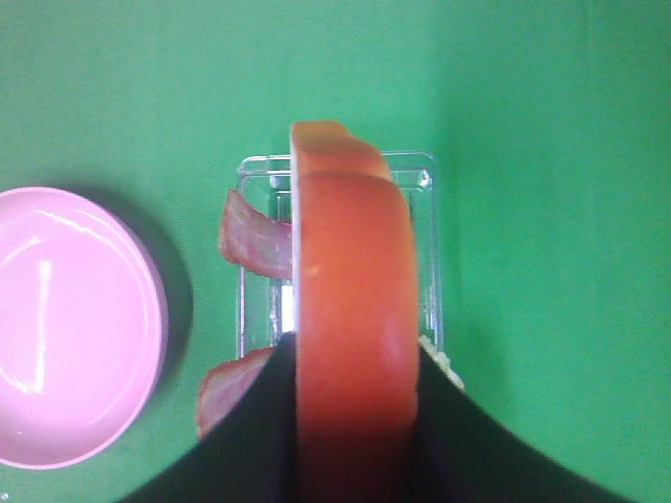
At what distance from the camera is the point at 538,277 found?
0.362 meters

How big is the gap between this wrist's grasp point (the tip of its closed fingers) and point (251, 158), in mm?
257

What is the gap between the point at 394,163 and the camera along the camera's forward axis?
0.383 m

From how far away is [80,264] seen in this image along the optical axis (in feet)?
1.315

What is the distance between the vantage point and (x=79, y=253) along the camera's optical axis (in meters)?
0.404

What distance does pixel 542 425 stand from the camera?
35.5cm

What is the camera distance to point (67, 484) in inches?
16.36

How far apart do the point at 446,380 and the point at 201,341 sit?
338 millimetres

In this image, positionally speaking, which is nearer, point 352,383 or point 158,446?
point 352,383

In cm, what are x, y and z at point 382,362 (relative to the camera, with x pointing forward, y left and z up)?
(7.4, -0.7, -1.8)

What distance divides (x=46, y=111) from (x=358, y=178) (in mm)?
439

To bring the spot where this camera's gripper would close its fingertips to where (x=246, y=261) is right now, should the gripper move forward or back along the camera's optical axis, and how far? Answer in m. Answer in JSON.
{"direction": "forward", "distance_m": 0.231}

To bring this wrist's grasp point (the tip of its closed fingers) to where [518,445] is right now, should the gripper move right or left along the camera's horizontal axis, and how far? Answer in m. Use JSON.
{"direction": "right", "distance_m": 0.025}

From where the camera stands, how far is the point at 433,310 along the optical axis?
0.371 m

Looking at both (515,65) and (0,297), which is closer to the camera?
(515,65)

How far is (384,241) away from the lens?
0.253ft

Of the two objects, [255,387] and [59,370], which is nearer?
[255,387]

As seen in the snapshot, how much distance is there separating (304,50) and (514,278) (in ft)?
0.750

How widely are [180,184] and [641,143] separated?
33.2 cm

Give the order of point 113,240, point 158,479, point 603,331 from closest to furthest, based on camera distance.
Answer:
point 158,479
point 603,331
point 113,240

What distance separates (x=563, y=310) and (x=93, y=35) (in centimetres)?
42.1

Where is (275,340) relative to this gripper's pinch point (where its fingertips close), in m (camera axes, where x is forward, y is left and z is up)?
(0.270, 0.045, -0.049)

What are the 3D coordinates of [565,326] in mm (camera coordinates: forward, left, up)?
(357, -156, -64)

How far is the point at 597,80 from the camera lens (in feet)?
1.192

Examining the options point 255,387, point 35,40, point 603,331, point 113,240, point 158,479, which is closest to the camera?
point 158,479

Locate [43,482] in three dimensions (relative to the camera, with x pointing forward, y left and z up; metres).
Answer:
(0.420, 0.231, -0.199)

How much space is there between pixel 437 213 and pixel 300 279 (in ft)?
1.021
